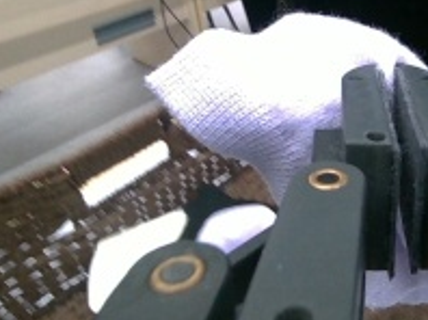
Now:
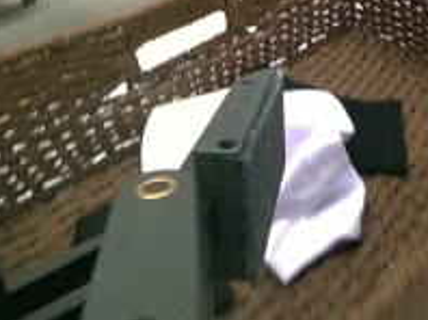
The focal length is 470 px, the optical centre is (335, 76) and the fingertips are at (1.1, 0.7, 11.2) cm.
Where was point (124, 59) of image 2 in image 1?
[69, 198]
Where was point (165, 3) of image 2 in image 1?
[107, 141]
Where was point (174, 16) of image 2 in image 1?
[116, 151]
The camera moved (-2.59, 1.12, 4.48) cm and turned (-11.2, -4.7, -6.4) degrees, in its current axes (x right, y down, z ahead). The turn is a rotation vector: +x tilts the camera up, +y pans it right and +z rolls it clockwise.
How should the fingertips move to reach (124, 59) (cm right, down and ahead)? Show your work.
Match in image 1: (69, 198)
Lens distortion: small
With the camera's turn undone = (69, 198) rotated by (11.2, 4.7, 6.4) degrees = (117, 75)
Shift in y = 75 - 59 = 16 px
Pixels from centre = 75 - 76 = -1 px
Depth = (focal length · move down - pixels from centre · move ahead) / shift = (470 · 1.12 - (-1) · 4.48) / 16 = (526.4 - (-4.48)) / 16 = 530.88 / 16 = 33.2 cm
Right of the camera = (x - centre x) · depth / focal length = (124 - 335) · 33.2 / 470 = -14.9 cm
Down from the camera = (y - centre y) · depth / focal length = (59 - 76) · 33.2 / 470 = -1.2 cm
From the fingertips = (right, down, depth) - fingertips = (-14.9, -1.2, 33.2) - (1.1, 0.7, 11.2) = (-16.0, -1.9, 22.0) cm
Between the fingers? no
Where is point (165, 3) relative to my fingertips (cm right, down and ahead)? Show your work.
Match in image 1: (107, 141)
Lens distortion: small
With the camera's turn undone = (107, 141) rotated by (11.2, 4.7, 6.4) degrees = (153, 25)
Shift in y = 25 - 3 = 22 px
Pixels from centre = 25 - 76 = -51 px
Depth = (focal length · move down - pixels from centre · move ahead) / shift = (470 · 1.12 - (-51) · 4.48) / 22 = (526.4 - (-228.48)) / 22 = 754.88 / 22 = 34.3 cm
Right of the camera = (x - centre x) · depth / focal length = (165 - 335) · 34.3 / 470 = -12.4 cm
Down from the camera = (y - centre y) · depth / focal length = (3 - 76) · 34.3 / 470 = -5.3 cm
From the fingertips = (right, down, depth) - fingertips = (-12.4, -5.3, 34.3) - (1.1, 0.7, 11.2) = (-13.5, -6.0, 23.1) cm
Between the fingers? no
